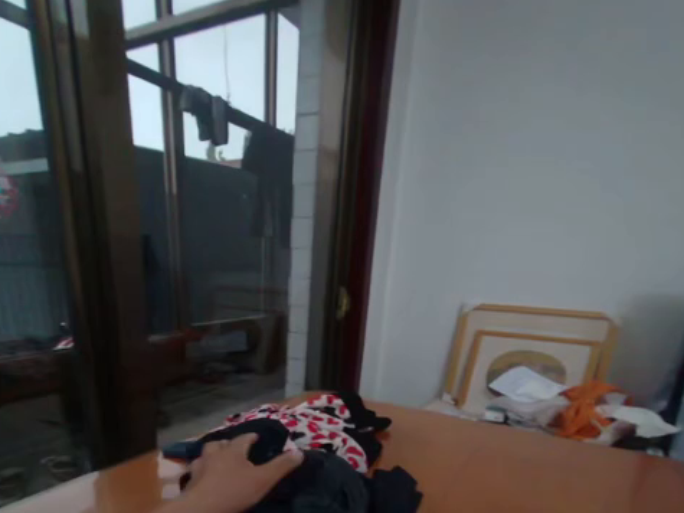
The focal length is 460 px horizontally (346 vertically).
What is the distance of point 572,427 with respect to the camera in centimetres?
117.1

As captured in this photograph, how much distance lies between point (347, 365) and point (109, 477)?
1.040 m

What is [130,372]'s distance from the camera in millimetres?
810

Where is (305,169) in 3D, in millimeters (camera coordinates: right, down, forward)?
(-118, -348, 1655)

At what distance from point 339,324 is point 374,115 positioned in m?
0.821

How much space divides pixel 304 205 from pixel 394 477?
50.31 inches

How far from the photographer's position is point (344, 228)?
1547 millimetres

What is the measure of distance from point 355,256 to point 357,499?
45.75 inches

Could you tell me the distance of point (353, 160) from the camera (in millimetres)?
1549

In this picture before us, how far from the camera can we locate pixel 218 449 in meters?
0.420

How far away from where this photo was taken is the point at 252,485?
0.364 meters

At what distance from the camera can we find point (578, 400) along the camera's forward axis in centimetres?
126.1

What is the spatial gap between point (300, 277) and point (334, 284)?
17.0 cm

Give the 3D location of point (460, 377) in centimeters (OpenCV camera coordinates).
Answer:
(43.8, 56.9, 160.0)

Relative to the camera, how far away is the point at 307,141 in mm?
1674

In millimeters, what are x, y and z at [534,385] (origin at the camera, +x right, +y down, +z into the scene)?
(641, 548, 1439)

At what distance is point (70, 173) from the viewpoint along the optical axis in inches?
32.76
